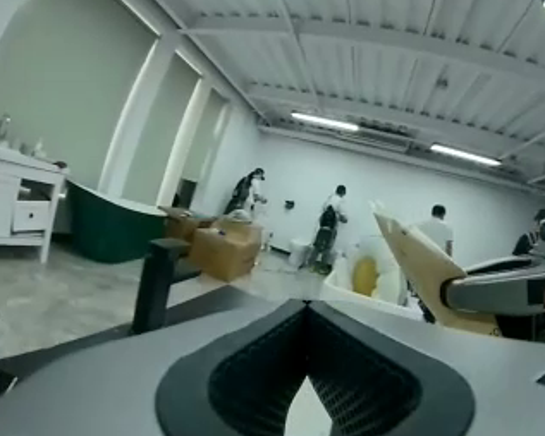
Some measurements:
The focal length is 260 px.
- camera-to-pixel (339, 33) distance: 2.11 m
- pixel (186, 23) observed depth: 2.64 m
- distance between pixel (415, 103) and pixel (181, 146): 3.66 m
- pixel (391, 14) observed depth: 1.73 m
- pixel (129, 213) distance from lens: 2.51 m
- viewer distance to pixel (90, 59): 2.13 m
